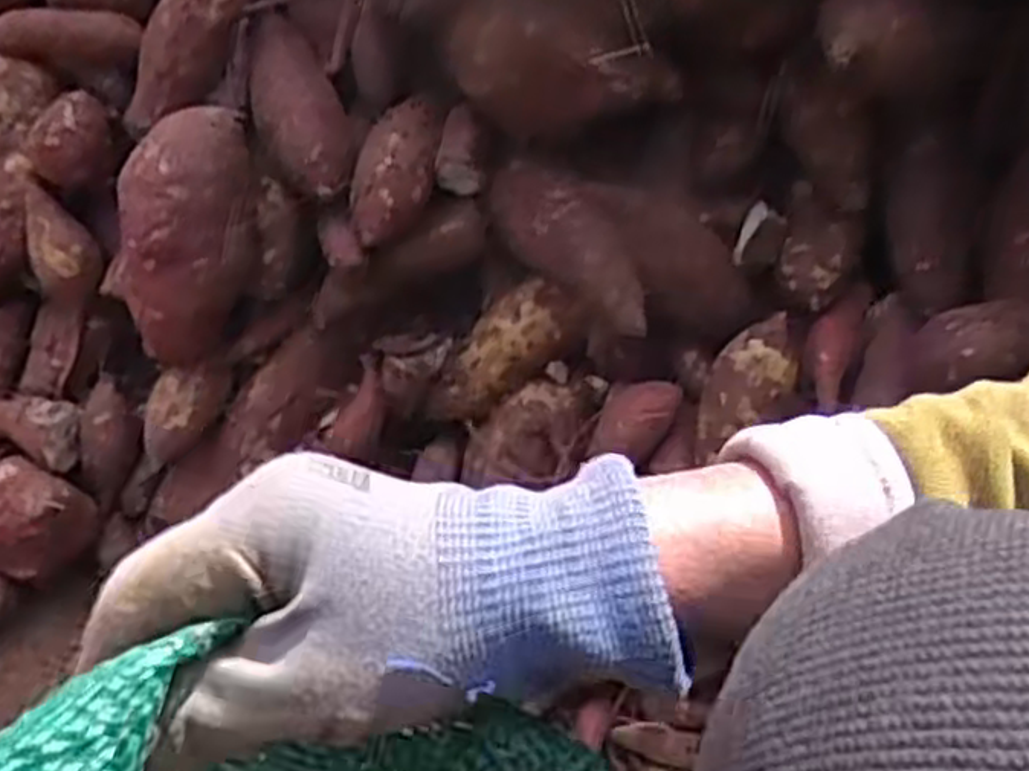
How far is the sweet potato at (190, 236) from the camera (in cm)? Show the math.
Opposite edges: (198, 105), (169, 366)
Actual size ≈ 14.1 cm
Apparent size = sqrt((198 - 169)^2 + (366 - 105)^2) = 263 px
Focal length ≈ 1070 px
Depth = focal length * actual size / apparent size = 1070 * 14.1 / 263 = 57.4 cm
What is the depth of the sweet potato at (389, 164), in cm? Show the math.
Opposite edges: (405, 100), (383, 245)
Actual size ≈ 8.1 cm
Apparent size = sqrt((405 - 383)^2 + (245 - 100)^2) = 147 px
Depth = focal length * actual size / apparent size = 1070 * 8.1 / 147 = 59.0 cm
